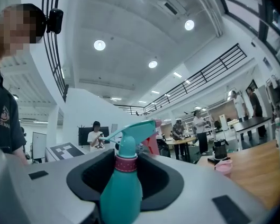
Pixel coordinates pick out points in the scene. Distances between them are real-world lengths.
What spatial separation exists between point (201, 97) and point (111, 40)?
4532 mm

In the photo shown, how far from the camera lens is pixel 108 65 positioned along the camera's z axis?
11.292 ft

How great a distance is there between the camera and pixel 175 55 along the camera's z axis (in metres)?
3.578

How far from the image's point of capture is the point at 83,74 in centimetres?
345.3

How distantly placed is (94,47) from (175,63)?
4113 millimetres

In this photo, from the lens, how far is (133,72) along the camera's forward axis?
4153 mm

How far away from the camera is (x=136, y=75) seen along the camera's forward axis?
444.0 centimetres

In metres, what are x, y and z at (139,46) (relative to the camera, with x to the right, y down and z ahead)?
(0.070, -2.909, 2.972)

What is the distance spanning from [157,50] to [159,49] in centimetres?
8.1

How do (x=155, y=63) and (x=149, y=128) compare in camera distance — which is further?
(x=155, y=63)

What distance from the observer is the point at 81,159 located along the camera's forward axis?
59 millimetres

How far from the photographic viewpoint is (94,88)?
4.514 meters

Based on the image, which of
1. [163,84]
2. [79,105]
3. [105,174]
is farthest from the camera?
[163,84]

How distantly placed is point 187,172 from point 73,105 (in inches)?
136.55

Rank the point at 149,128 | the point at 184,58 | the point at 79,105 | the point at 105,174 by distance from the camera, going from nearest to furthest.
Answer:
the point at 105,174, the point at 149,128, the point at 79,105, the point at 184,58

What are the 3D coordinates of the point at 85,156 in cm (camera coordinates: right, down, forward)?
(-5.6, 4.7, 6.6)

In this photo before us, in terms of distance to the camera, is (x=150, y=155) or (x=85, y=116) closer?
(x=150, y=155)

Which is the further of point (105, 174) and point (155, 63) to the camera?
point (155, 63)

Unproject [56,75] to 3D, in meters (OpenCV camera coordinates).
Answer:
(-2.563, -1.182, 1.564)

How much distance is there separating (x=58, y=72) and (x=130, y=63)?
3173 millimetres

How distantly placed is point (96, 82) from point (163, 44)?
4177mm

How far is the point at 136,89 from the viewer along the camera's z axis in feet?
17.963

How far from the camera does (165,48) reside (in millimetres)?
3232
